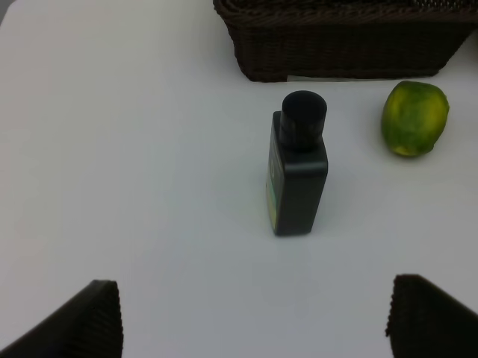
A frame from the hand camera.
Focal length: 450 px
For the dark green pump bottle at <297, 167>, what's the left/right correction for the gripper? 38 mm right
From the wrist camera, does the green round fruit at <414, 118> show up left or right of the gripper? right
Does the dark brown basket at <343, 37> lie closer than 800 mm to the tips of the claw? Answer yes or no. yes
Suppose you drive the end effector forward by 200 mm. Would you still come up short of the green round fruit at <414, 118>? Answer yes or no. yes
